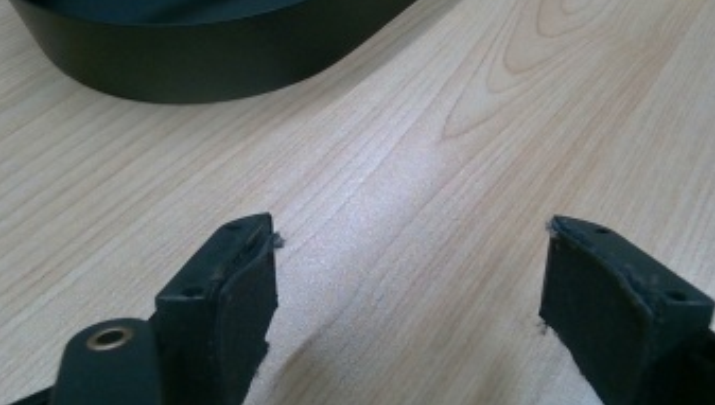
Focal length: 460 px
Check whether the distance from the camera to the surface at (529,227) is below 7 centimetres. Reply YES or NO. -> NO.
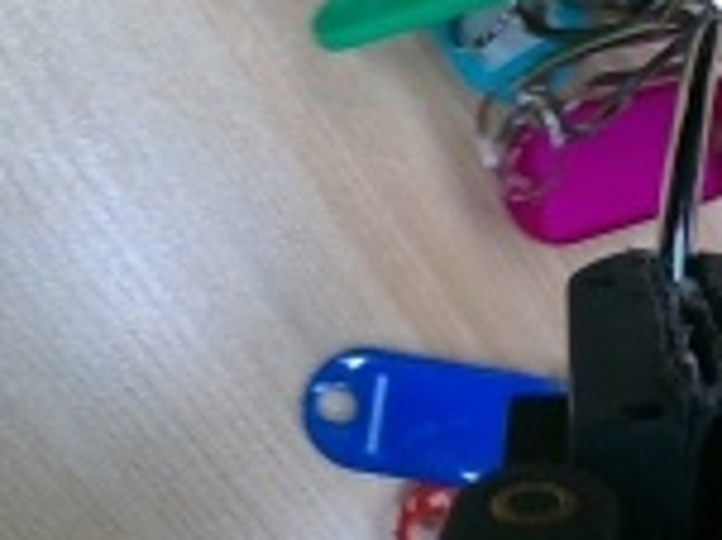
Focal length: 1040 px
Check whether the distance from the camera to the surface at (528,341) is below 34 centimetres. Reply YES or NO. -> YES.
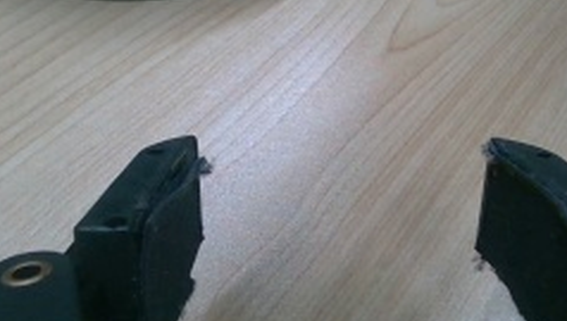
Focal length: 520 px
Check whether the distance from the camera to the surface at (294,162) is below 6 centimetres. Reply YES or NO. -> NO.
